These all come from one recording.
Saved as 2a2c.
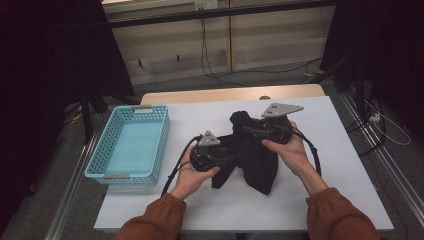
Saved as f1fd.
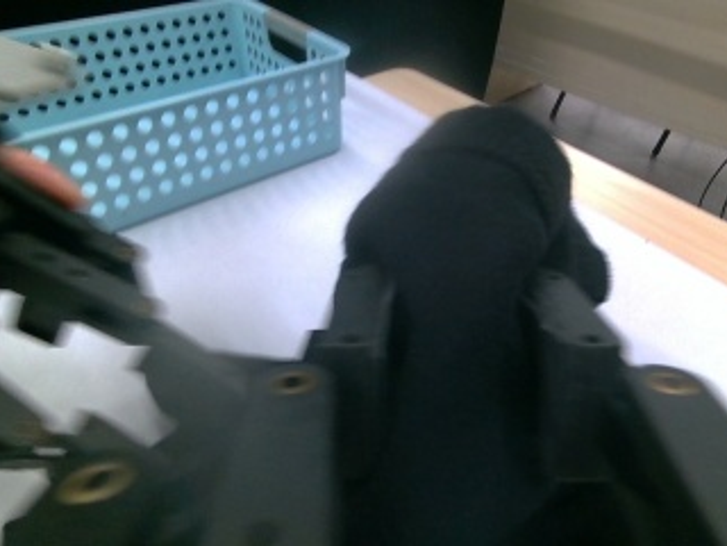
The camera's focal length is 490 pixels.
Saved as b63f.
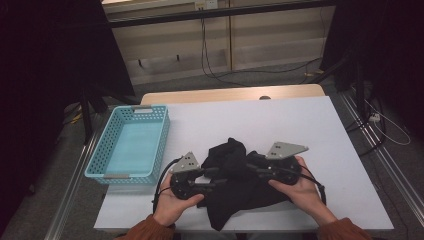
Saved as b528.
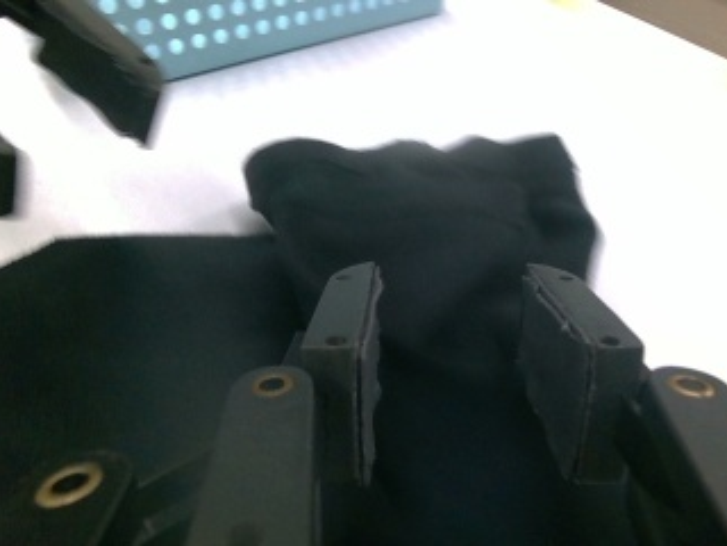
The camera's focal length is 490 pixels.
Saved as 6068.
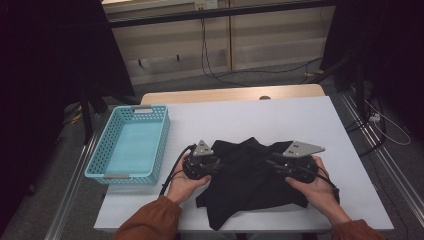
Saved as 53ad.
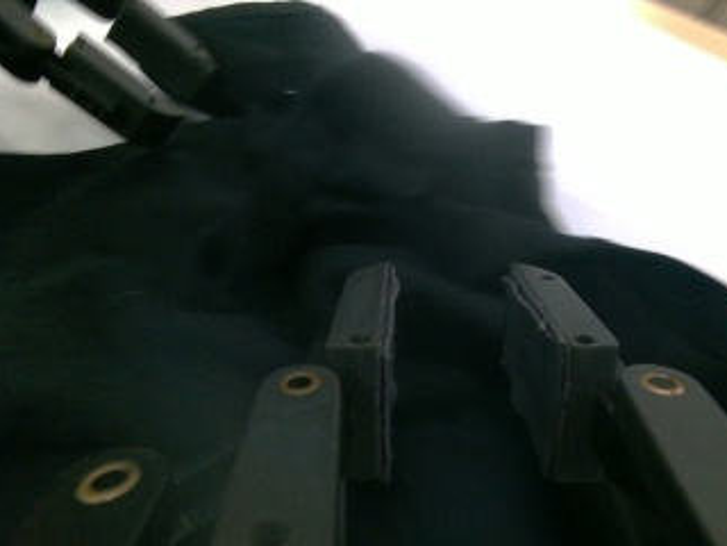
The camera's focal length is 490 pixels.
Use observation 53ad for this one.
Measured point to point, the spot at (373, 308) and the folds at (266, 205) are five inches apart.
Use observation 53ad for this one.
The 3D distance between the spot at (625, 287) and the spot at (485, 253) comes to two inches.
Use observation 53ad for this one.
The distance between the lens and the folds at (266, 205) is eight inches.
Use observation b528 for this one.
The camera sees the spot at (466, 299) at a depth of seven inches.
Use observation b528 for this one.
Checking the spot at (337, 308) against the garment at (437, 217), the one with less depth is the spot at (337, 308).
